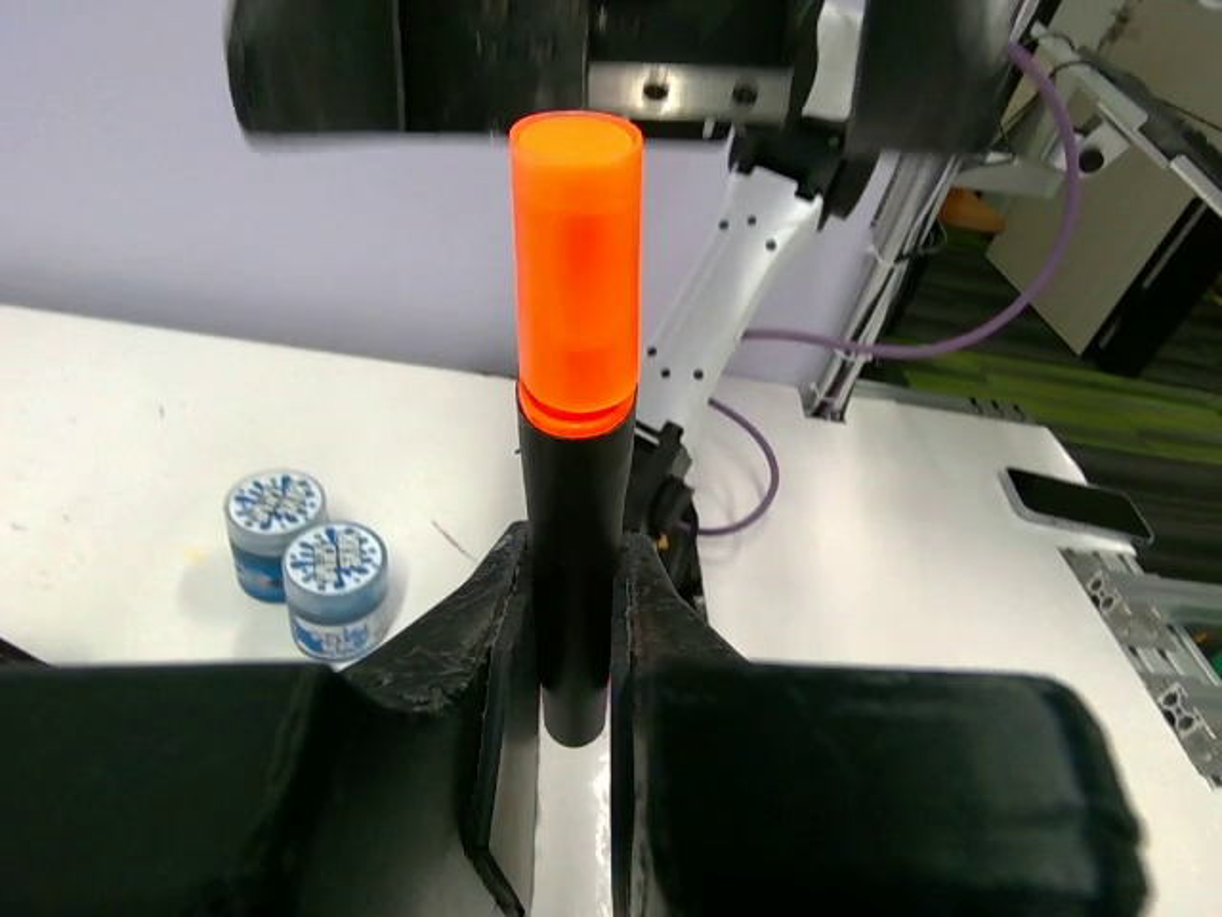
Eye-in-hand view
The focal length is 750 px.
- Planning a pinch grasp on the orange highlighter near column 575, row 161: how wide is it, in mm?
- 15mm.
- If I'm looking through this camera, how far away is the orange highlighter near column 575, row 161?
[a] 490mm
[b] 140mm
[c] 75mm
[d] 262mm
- c
